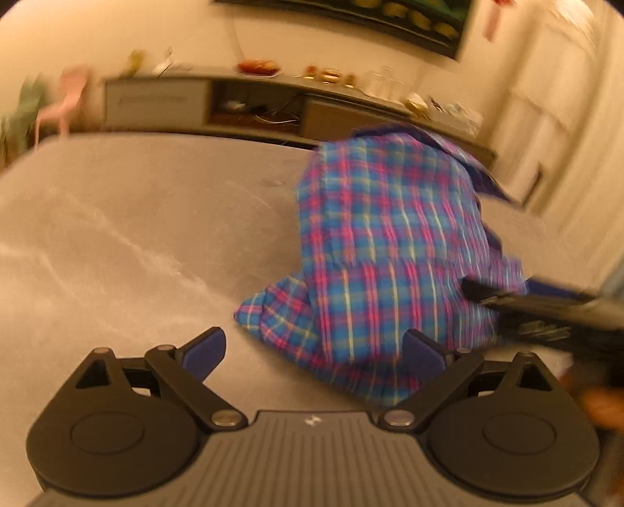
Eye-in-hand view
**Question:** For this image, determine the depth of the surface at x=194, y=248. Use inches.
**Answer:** 11.1 in

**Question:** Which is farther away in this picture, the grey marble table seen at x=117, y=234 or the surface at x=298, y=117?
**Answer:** the surface at x=298, y=117

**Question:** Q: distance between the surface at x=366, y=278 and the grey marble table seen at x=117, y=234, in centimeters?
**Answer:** 26.4 cm

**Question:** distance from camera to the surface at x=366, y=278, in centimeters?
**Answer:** 18.9 cm

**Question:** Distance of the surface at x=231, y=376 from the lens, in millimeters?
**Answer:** 198 mm

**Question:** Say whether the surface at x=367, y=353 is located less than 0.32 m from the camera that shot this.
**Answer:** yes

